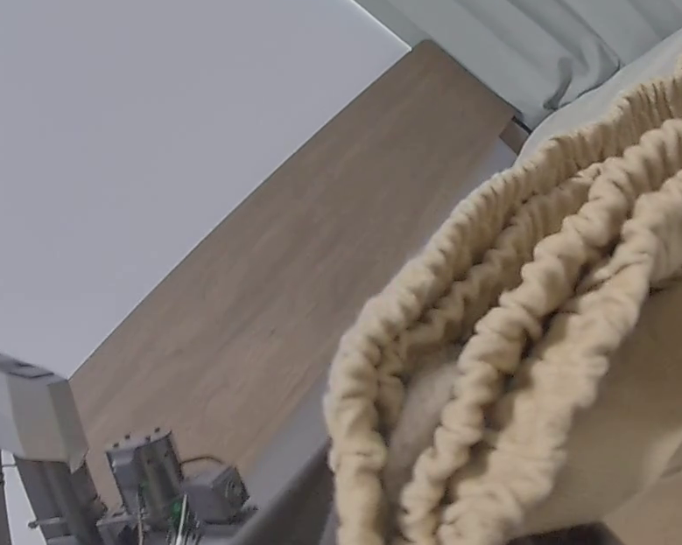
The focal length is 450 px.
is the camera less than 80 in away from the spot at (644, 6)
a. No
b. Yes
b.
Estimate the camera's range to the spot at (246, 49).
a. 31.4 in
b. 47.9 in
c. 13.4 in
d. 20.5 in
b.
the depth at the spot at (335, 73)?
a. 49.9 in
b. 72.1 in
a.
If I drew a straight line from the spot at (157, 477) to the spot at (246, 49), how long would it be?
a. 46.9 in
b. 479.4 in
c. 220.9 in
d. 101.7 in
a.
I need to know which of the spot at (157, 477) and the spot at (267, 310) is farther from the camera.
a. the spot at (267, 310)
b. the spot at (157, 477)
a.
